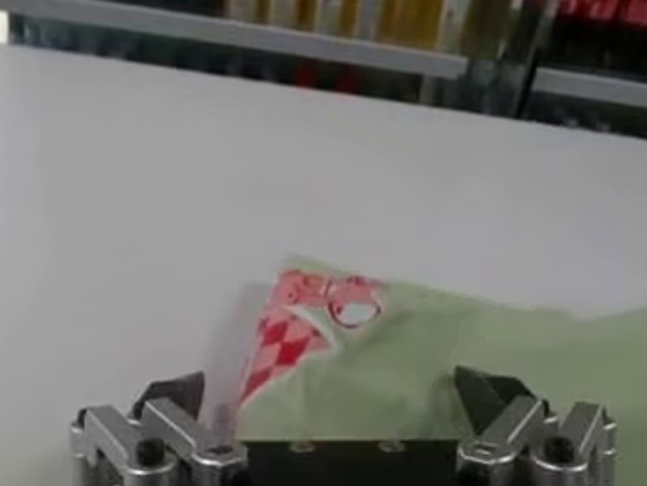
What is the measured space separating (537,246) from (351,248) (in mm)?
127

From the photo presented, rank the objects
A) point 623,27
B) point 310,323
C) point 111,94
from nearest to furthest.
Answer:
point 310,323 → point 111,94 → point 623,27

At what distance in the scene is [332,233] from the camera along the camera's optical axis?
37.0 cm

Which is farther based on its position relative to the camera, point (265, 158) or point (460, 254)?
point (265, 158)

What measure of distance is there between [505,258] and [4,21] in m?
1.46

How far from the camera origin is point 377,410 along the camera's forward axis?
0.827ft

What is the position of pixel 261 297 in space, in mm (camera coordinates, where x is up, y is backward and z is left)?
(-27, -309, 31)

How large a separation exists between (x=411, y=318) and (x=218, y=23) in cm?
85.5

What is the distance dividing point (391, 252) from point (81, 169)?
0.654 feet

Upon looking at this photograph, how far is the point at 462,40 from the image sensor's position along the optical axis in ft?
3.57

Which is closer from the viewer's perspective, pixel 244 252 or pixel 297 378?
pixel 297 378

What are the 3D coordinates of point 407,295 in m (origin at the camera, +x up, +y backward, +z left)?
(-0.026, -0.315, -0.042)

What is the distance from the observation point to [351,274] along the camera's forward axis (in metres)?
0.33

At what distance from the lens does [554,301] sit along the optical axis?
1.155 ft

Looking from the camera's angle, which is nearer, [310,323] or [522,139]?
[310,323]

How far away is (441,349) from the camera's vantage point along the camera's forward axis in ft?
0.95

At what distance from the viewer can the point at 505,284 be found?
35.8cm

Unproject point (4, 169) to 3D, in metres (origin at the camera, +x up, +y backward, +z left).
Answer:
(0.044, -0.366, 0.194)

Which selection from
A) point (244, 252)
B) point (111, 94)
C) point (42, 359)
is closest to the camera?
point (42, 359)

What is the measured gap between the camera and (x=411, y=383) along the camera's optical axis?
26.6 centimetres

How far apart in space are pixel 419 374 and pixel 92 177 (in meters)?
0.23

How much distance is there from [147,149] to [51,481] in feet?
0.85

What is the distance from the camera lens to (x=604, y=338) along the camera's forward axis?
32.0cm
